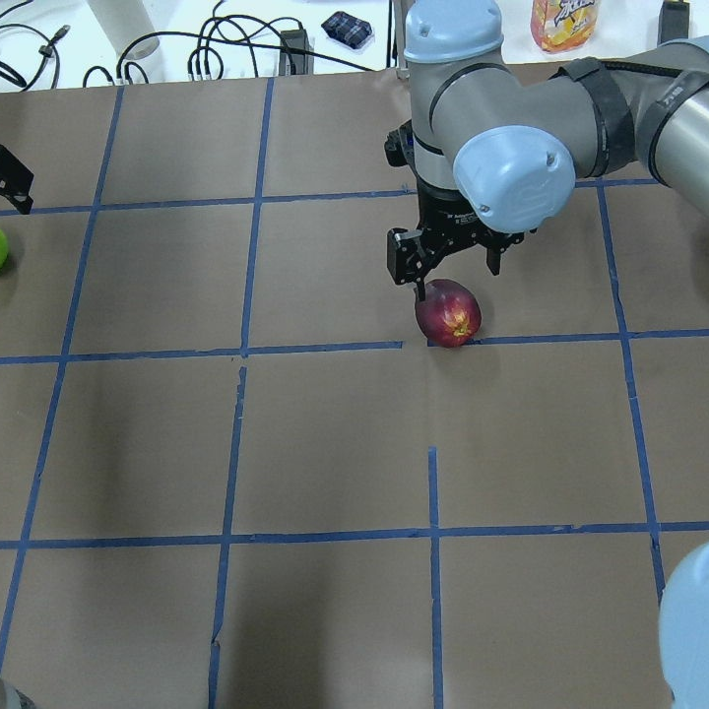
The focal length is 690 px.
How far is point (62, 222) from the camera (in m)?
1.00
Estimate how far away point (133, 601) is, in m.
0.77
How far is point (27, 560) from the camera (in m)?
0.80
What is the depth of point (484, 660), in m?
0.72
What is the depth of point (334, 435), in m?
0.84
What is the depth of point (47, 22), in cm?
129.2
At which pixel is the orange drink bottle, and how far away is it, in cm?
(555, 27), 115.3 cm
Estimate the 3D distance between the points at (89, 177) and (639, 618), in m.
0.96
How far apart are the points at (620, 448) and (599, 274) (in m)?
0.24
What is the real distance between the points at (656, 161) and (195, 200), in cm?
71.7
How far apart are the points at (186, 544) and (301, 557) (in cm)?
13.8
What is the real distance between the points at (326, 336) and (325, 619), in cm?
34.7
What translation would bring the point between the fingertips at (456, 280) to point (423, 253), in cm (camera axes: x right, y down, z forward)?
-3.8, -2.1, -6.2
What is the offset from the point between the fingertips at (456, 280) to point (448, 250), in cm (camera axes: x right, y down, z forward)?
-1.3, -2.2, -7.6
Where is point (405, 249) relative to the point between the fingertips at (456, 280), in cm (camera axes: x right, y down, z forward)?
-5.7, -2.1, -9.4
